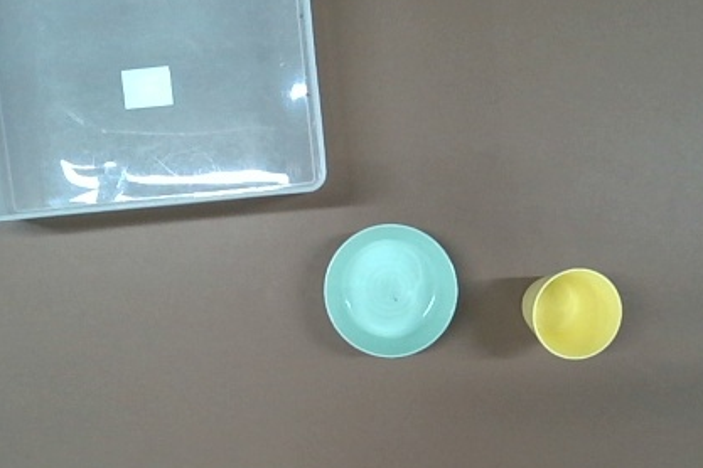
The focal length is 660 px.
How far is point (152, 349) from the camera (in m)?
0.628
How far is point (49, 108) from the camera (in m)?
0.605
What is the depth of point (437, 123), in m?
0.613
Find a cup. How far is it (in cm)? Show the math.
Location: (577, 313)
Edge pixels: (560, 271), (589, 358)
Span in the image = √((589 - 560)² + (358 - 271)²) = 92 px
True span ≈ 8.5 cm
Distance from the camera = focal length · true span / span in the image = 660 · 8.5 / 92 = 61.0 cm
